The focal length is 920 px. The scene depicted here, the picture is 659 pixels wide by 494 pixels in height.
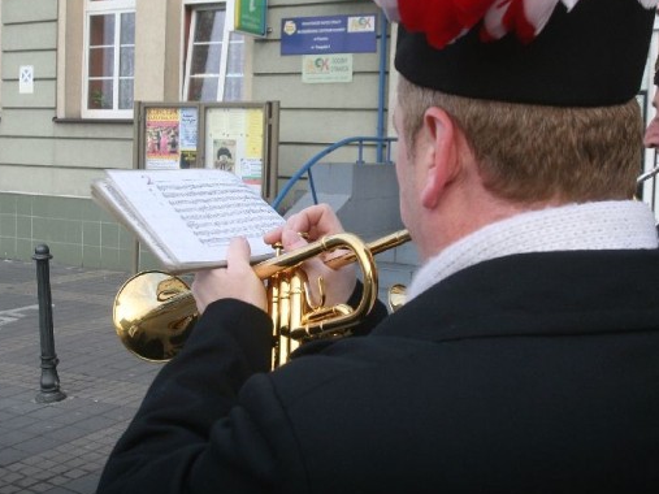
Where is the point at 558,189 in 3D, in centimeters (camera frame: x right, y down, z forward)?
(28, -7, 113)

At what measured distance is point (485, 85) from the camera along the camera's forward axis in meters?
1.13

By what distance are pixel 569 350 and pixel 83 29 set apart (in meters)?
11.2

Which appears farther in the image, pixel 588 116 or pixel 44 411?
pixel 44 411

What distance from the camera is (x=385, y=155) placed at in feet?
29.3

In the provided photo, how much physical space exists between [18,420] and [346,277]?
13.9ft

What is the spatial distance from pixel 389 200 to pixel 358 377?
7450 millimetres

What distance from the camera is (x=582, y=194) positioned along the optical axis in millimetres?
1132

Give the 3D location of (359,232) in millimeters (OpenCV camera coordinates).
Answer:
(270, -136, 8332)

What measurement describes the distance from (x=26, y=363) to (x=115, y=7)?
5.69m

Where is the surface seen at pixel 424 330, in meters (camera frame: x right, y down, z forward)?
(0.11, 0.09, 1.04)

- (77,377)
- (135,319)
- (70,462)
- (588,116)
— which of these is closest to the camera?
(588,116)

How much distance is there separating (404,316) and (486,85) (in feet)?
1.00

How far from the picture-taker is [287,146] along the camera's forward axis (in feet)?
31.6

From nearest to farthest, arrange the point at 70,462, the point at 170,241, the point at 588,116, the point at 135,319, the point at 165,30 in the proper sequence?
the point at 588,116
the point at 170,241
the point at 135,319
the point at 70,462
the point at 165,30

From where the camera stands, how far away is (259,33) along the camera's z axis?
31.1 feet

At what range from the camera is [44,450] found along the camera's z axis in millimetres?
4967

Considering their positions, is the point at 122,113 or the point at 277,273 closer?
the point at 277,273

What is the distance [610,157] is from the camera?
115 cm

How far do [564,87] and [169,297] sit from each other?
1129 mm

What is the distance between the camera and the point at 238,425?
41.0 inches

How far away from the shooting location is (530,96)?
1116mm

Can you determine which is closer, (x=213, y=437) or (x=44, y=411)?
(x=213, y=437)
